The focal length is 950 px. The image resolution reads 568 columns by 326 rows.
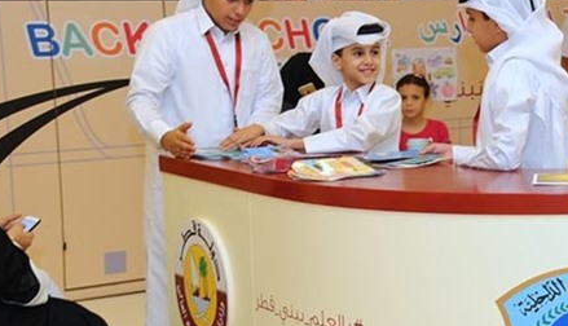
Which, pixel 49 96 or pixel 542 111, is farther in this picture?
pixel 49 96

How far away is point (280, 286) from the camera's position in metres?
2.62

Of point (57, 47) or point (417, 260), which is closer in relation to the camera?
point (417, 260)

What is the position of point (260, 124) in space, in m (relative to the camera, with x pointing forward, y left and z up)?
(3.49, 0.09, 0.14)

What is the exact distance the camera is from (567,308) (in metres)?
2.23

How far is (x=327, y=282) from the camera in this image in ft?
8.09

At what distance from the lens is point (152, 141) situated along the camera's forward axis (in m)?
3.43

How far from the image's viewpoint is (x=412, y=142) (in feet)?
10.4

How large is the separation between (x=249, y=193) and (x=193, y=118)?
87 centimetres

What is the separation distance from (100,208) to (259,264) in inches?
107

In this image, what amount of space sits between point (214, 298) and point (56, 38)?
260cm

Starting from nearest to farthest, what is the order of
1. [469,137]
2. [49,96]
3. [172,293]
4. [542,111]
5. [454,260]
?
[454,260] → [542,111] → [172,293] → [49,96] → [469,137]

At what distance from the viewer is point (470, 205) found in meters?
2.23

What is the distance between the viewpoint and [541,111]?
106 inches

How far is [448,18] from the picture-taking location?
6170mm

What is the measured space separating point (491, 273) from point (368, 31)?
1402 mm

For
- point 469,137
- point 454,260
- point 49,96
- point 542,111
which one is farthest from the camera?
point 469,137

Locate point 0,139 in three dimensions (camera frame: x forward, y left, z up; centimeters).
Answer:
(495, 148, 12)

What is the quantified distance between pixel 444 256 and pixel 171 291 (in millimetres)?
1259

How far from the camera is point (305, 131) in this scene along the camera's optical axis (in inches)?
140

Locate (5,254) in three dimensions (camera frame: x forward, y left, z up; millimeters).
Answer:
(2640, 774, -254)

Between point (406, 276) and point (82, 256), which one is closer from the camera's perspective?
point (406, 276)

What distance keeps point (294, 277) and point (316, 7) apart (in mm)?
3396
